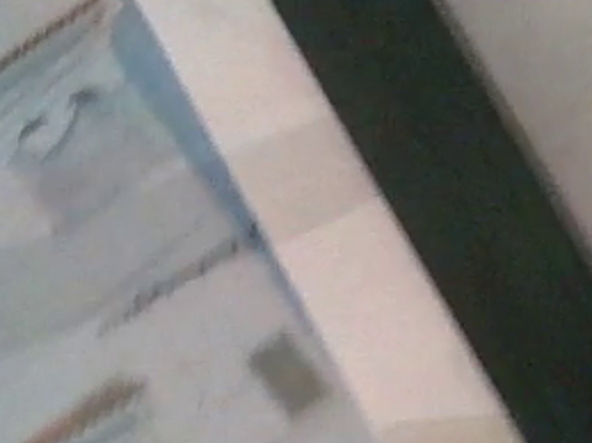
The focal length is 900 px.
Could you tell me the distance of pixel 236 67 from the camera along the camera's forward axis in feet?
0.564

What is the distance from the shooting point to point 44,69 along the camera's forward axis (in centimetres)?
19.0

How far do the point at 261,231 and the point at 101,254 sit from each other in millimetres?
34

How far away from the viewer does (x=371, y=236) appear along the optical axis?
0.158 meters

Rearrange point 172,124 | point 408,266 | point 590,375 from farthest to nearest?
point 172,124 → point 408,266 → point 590,375

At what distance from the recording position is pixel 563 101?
0.146m

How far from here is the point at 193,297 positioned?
172 mm

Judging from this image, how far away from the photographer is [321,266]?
162 millimetres

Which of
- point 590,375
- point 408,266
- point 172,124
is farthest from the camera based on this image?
point 172,124

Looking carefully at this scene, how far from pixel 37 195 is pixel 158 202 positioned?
0.089 ft

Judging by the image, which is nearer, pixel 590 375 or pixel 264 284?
pixel 590 375

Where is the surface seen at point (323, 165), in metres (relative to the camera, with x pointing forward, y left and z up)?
(0.163, -0.005, 0.010)

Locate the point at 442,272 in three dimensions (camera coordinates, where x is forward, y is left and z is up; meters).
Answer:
(0.145, -0.024, -0.008)

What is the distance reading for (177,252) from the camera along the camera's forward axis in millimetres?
174

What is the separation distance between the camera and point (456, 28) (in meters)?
0.154

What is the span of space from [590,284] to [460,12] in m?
0.052

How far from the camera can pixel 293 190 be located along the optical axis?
16.5cm

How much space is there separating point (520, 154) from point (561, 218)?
0.012 m

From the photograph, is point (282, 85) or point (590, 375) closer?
point (590, 375)

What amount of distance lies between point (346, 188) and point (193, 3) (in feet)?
0.153

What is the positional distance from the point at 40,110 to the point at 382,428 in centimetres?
9.3

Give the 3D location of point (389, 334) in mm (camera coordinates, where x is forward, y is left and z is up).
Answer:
(155, -16, -20)

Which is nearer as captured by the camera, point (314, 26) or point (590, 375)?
point (590, 375)
